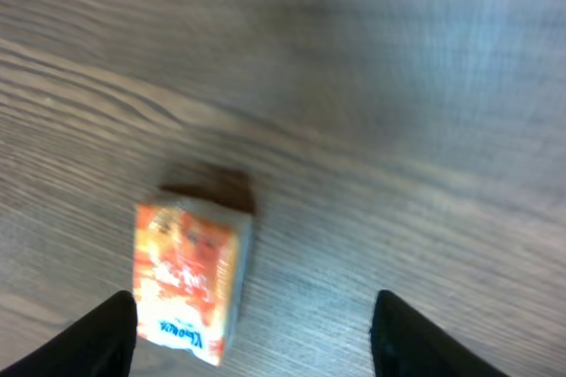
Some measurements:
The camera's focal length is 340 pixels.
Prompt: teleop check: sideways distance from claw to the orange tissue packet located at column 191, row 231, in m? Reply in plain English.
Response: In the left-right direction, the orange tissue packet located at column 191, row 231 is displaced from the claw by 0.024m to the left.

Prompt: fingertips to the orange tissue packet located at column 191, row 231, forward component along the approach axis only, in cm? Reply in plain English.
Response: The fingertips would draw level with the orange tissue packet located at column 191, row 231 after a forward move of 5.3cm.

